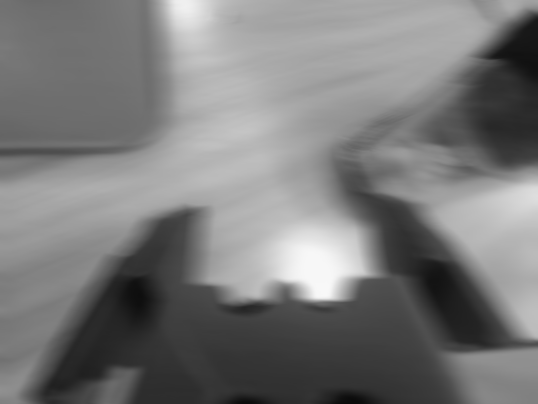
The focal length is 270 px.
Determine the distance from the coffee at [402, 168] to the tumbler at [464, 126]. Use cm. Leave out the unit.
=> 4.3
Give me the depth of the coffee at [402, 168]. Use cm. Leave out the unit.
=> 17.7
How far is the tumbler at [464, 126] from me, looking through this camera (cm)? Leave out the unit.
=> 14.0
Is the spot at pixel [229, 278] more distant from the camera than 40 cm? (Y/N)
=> N.
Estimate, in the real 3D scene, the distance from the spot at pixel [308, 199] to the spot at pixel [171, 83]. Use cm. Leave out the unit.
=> 13.4
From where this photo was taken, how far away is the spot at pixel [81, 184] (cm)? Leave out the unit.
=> 17.8
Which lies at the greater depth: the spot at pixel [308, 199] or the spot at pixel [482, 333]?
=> spot at pixel [308, 199]
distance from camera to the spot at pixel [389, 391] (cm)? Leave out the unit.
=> 3.8
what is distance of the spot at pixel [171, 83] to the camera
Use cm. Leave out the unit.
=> 21.1
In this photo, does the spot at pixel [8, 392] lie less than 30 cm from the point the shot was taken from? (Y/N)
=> Y.
